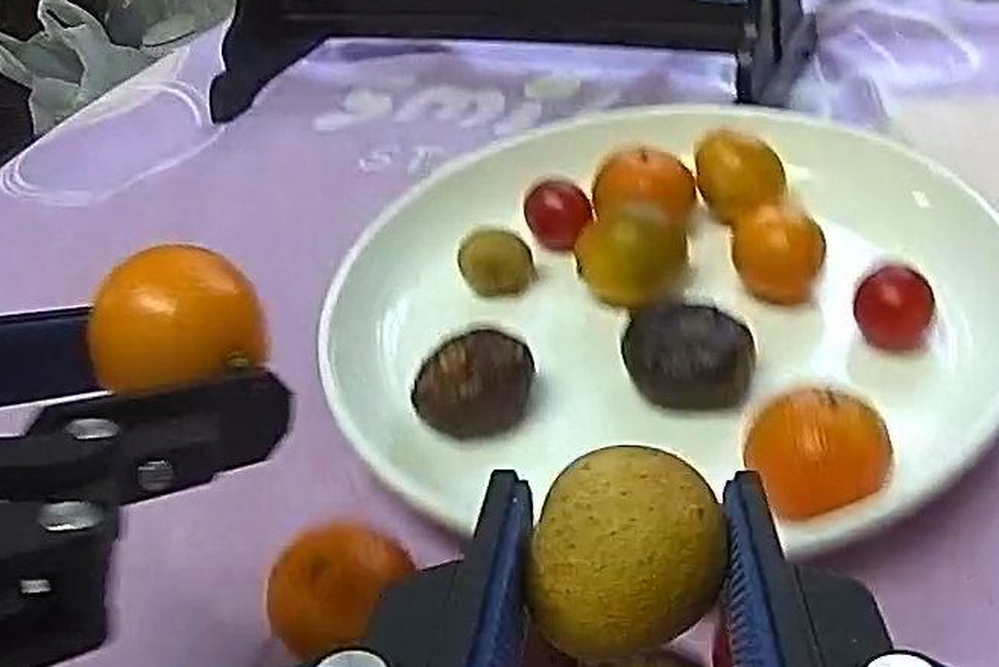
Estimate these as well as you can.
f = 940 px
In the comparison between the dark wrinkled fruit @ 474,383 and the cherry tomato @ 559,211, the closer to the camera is the dark wrinkled fruit.
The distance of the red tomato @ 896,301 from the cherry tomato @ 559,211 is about 144 mm.
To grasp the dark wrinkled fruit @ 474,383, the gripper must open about 39 mm.
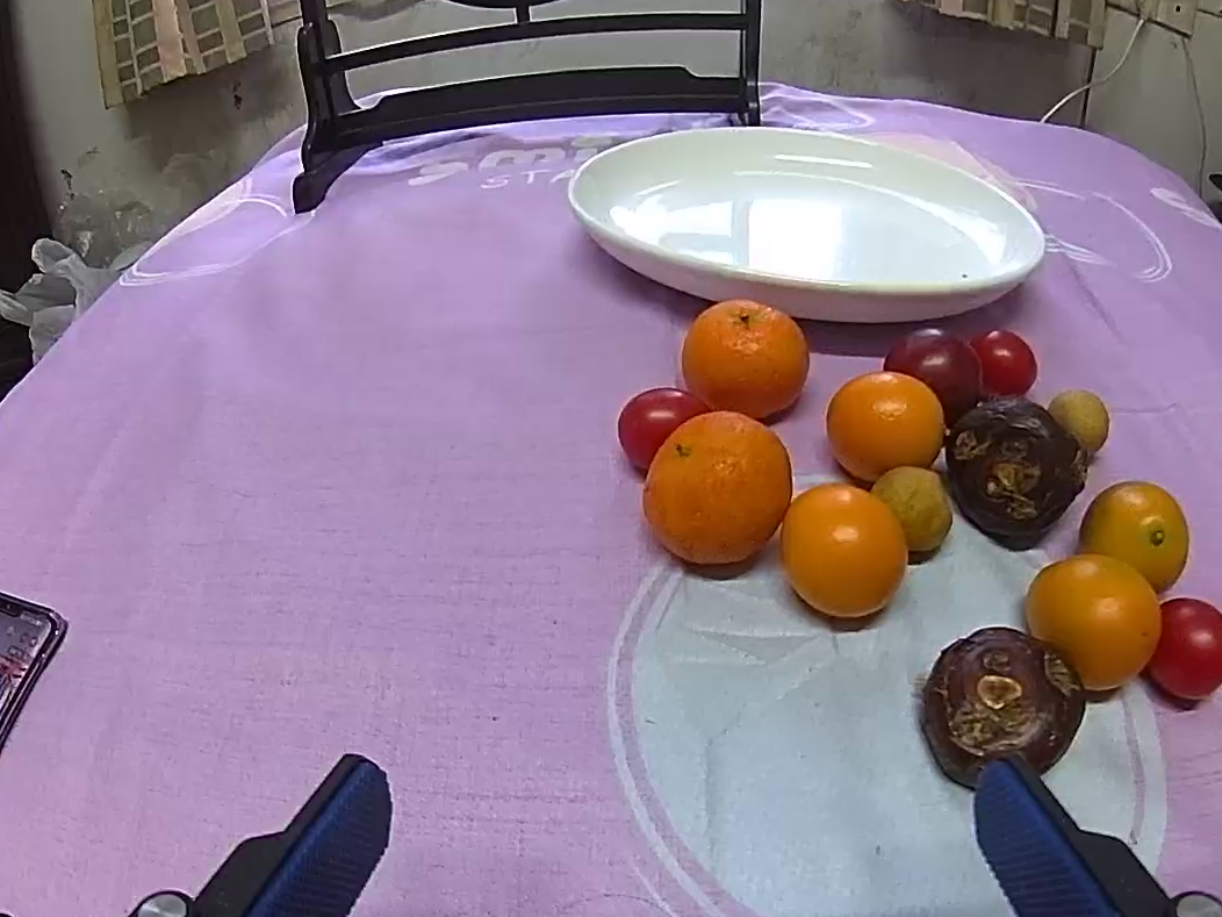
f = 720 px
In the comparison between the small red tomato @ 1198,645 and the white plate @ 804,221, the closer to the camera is the small red tomato.
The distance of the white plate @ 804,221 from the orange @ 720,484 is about 259 mm.
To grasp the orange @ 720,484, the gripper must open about 39 mm.
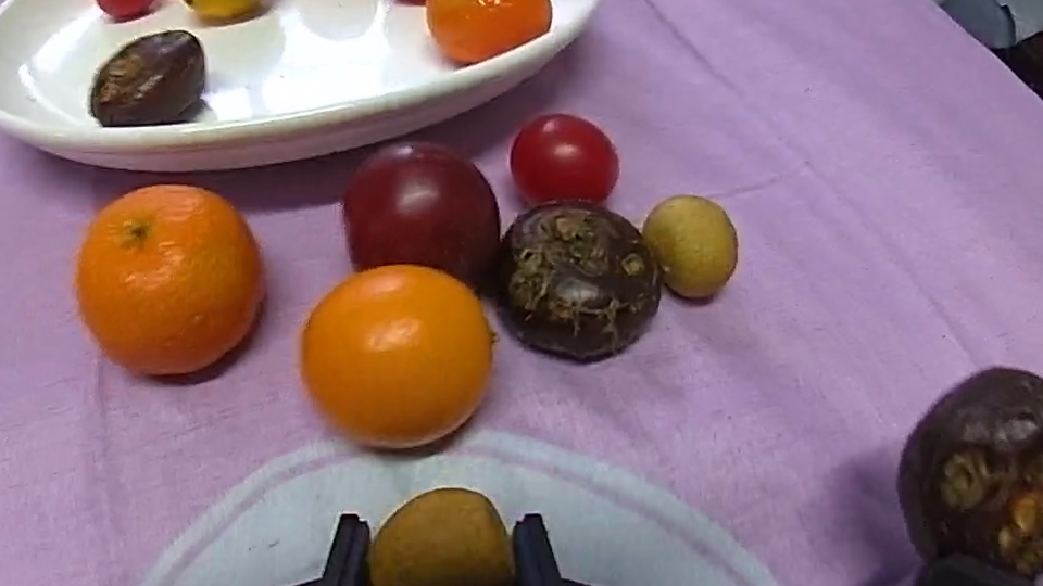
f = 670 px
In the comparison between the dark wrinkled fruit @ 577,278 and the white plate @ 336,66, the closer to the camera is the dark wrinkled fruit.
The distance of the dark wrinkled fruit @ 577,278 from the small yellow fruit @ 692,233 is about 36 mm.
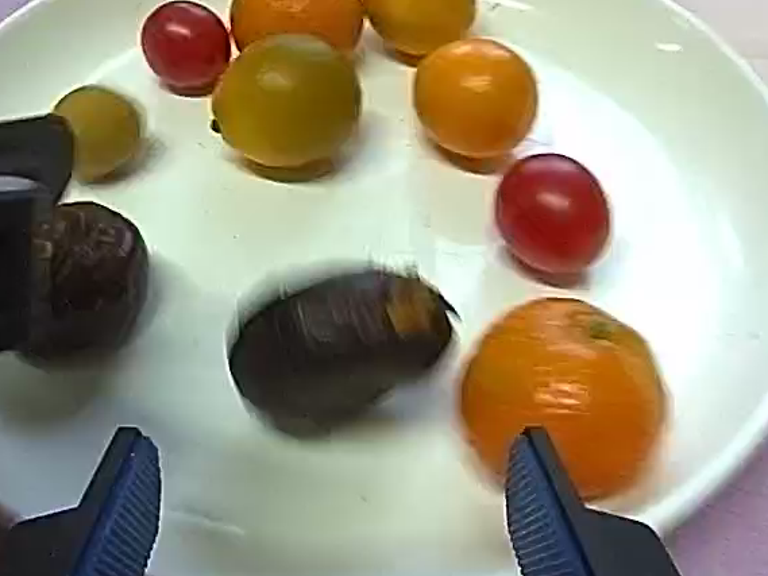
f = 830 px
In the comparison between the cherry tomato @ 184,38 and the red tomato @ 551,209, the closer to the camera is the red tomato.
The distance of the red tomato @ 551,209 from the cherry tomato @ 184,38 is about 130 mm.
